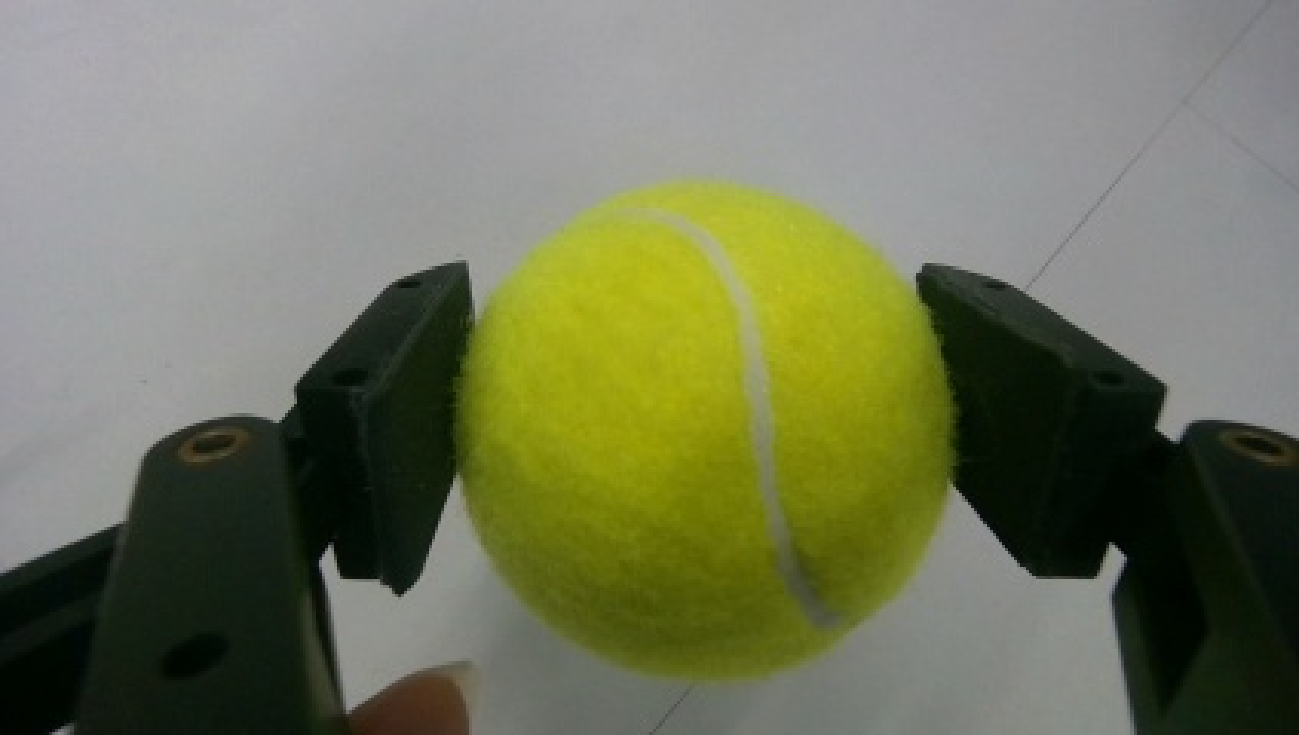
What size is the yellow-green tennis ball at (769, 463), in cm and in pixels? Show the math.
Physical size ≈ 6.9 cm
Edge pixels: (481, 319), (927, 542)
Size in the image = √((927 - 481)² + (542 - 319)²) = 499 px
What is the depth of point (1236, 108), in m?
0.216
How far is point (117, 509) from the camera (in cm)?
16.4
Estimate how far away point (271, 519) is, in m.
0.063
